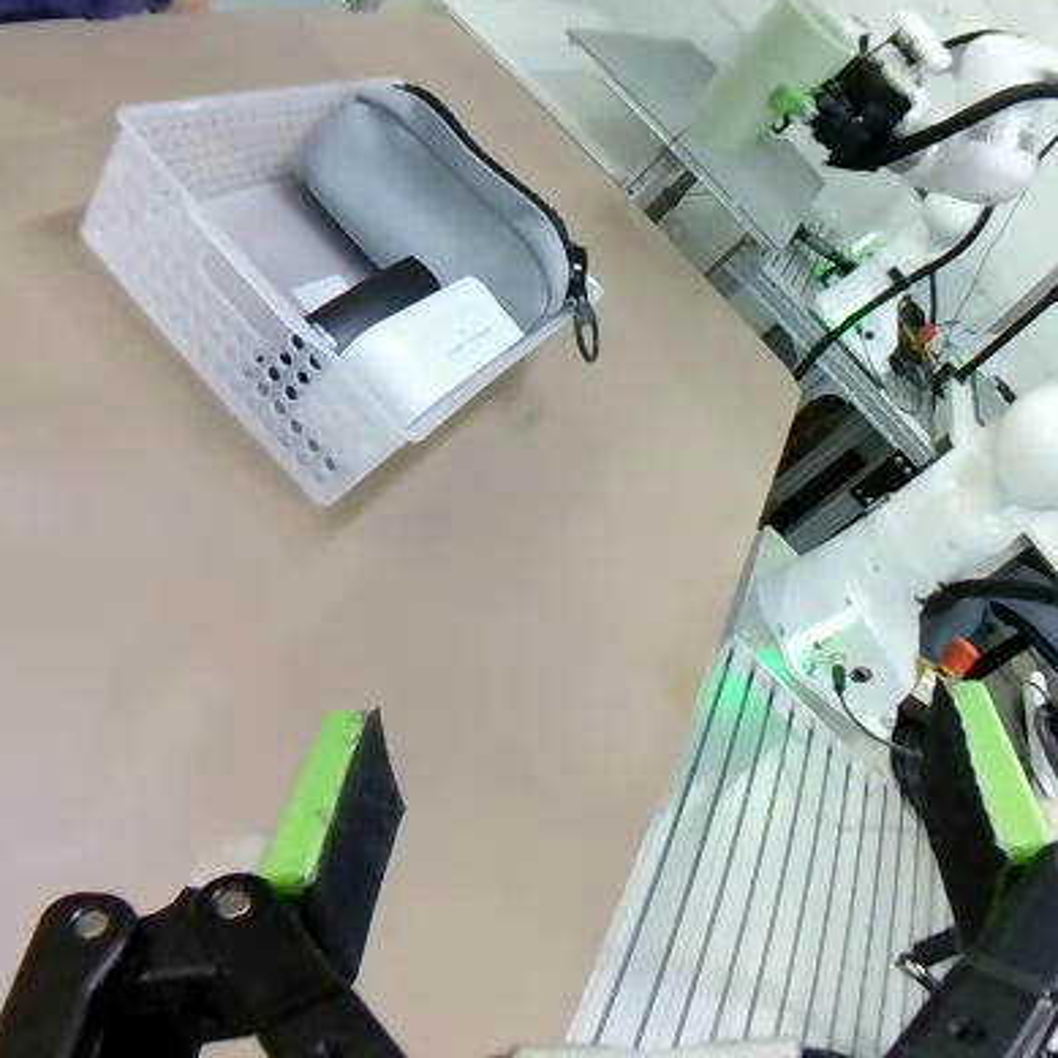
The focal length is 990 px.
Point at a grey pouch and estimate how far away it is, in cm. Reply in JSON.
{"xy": [393, 161], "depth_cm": 61.2}
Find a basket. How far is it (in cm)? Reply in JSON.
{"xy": [180, 229], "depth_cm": 42.6}
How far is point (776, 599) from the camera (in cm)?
96.3
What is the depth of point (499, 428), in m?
0.622
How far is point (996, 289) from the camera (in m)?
2.709
